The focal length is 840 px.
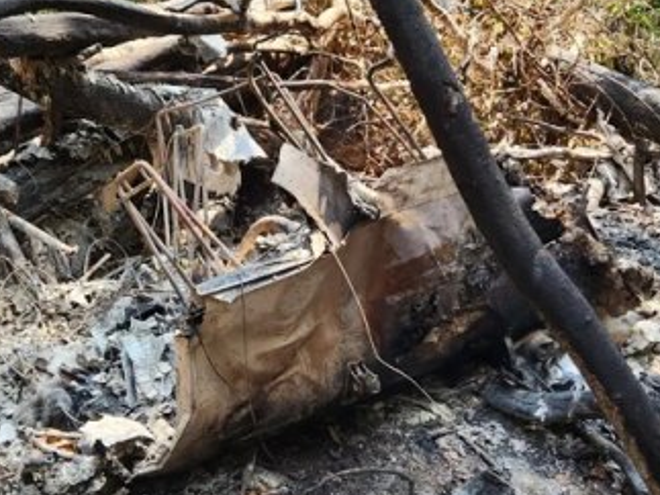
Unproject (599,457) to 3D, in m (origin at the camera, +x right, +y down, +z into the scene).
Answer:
(0.87, 0.69, 2.98)

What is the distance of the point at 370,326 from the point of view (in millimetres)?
2910

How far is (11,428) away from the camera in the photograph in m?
2.83

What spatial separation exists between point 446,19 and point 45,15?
104 inches

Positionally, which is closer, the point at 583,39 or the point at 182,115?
the point at 182,115

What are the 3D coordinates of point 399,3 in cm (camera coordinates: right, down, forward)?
(13, -45, 157)

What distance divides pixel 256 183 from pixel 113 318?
1.30m

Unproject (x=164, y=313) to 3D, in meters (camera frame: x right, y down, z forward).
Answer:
(-0.72, 0.29, 3.60)

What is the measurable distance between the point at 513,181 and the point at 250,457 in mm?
1447

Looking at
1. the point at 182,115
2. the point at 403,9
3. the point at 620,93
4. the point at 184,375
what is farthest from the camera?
the point at 620,93

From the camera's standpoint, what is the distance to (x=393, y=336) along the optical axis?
3.02 meters

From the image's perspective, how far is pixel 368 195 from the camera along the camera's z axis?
2866 millimetres

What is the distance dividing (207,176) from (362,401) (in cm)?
144

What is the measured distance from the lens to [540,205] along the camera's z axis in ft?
11.0

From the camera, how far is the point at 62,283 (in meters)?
3.94

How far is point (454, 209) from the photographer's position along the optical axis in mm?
3067

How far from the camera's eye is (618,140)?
5.57m

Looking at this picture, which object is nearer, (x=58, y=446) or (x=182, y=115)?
(x=58, y=446)

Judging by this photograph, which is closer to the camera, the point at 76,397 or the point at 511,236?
the point at 511,236

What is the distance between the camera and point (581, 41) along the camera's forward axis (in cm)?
611

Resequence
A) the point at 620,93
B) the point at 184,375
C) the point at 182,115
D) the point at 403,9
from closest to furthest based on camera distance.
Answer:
the point at 403,9
the point at 184,375
the point at 182,115
the point at 620,93

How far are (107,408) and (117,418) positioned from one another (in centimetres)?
21

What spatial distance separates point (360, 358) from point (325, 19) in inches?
105
